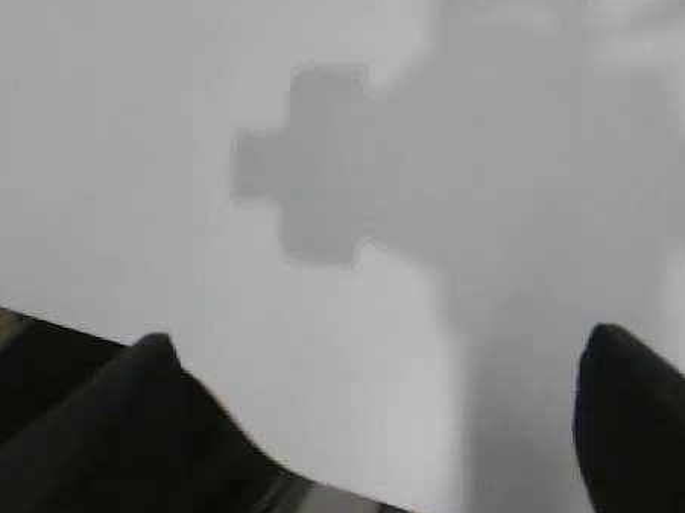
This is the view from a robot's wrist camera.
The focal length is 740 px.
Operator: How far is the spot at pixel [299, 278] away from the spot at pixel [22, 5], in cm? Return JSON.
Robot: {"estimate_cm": 10.9}
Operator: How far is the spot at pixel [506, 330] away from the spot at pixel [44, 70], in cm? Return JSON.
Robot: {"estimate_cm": 14.9}
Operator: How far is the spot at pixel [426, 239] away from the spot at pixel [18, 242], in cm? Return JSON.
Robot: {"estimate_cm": 12.5}
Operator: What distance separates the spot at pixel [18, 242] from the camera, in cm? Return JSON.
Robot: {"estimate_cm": 23.5}
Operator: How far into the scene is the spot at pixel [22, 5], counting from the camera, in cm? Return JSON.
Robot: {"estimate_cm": 21.4}
